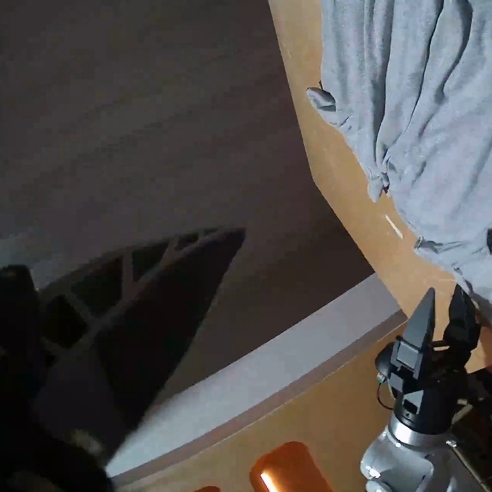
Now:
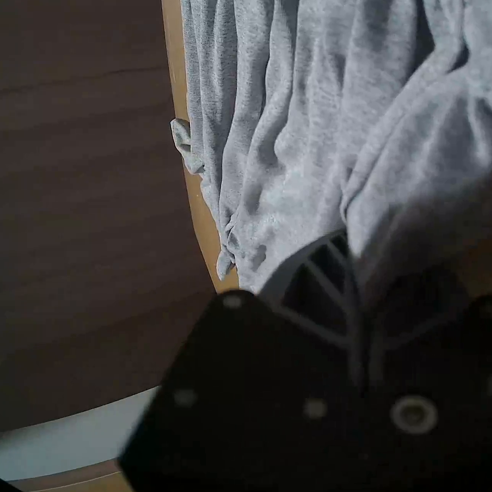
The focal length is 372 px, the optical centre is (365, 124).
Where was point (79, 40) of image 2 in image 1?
[173, 41]
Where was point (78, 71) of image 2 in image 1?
[177, 68]
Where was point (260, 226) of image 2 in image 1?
[425, 146]
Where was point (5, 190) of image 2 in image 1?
[132, 185]
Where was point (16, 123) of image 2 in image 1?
[132, 124]
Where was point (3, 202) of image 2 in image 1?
[132, 195]
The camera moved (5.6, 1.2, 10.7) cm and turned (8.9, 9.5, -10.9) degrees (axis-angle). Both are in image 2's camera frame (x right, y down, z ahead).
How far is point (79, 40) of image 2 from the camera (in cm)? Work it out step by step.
Same point in image 1: (173, 41)
Lens distortion: too large to triangulate
Estimated depth ~ 93.2 cm
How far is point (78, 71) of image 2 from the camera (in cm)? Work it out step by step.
Same point in image 1: (177, 68)
Lens distortion: too large to triangulate
Estimated depth ~ 98.2 cm
